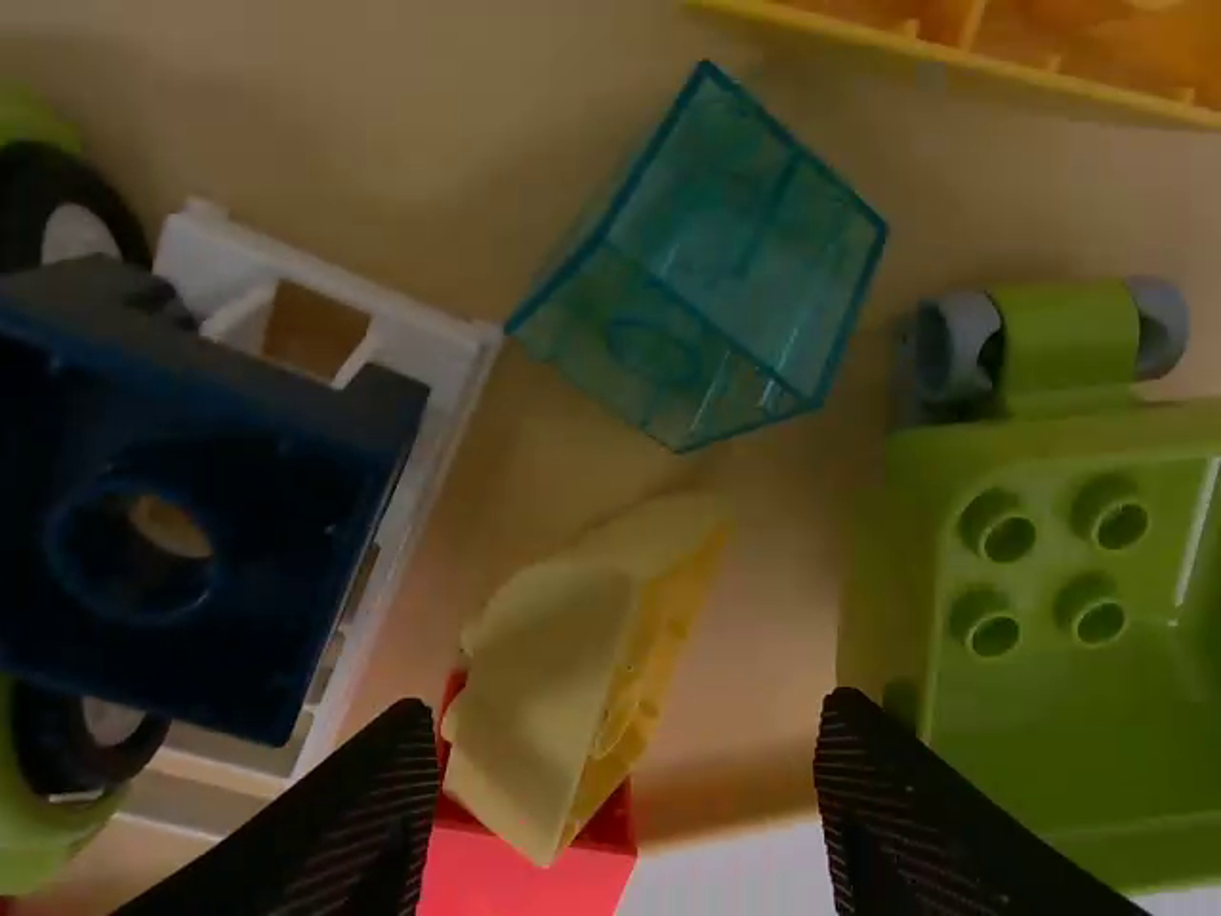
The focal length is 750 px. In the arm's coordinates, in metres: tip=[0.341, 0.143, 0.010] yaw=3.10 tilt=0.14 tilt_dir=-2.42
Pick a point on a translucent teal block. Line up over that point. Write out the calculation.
Translucent teal block: pixel (706, 268)
Going straight down, the gripper lands at: (625, 699)
Offset right in the image ≈ 0.011 m
Offset up in the image ≈ 0.056 m
Image right, in the arm's axes = (cos(yaw), sin(yaw)) = (cos(3.10), sin(3.10)) = (-0.999, 0.042)
Image up, in the arm's axes = (-sin(yaw), cos(yaw)) = (-0.042, -0.999)
Move = offset right × image right + offset up × image up = 0.011 × (-0.999, 0.042) + 0.056 × (-0.042, -0.999) = (-0.013, -0.055) m
Goal = tip + move = (0.341, 0.143) + (-0.013, -0.055) = (0.328, 0.088) m
Length of the move = √((-0.013)² + (-0.055)²) = 0.057 m
Lined up before the move (within 0.02 m)? 0.057 ≥ 0.02, so no
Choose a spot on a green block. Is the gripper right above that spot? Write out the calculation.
Green block: pixel (1069, 632)
Going straight down, the gripper lands at: (625, 699)
Offset right in the image ≈ 0.056 m
Offset up in the image ≈ 0.012 m
Image right, in the arm's axes = (cos(yaw), sin(yaw)) = (cos(3.10), sin(3.10)) = (-0.999, 0.042)
Image up, in the arm's axes = (-sin(yaw), cos(yaw)) = (-0.042, -0.999)
Move = offset right × image right + offset up × image up = 0.056 × (-0.999, 0.042) + 0.012 × (-0.042, -0.999) = (-0.056, -0.010) m
Goal = tip + move = (0.341, 0.143) + (-0.056, -0.010) = (0.285, 0.133) m
Length of the move = √((-0.056)² + (-0.010)²) = 0.057 m
Lined up (within 0.02 m)? 0.057 ≥ 0.02, so no
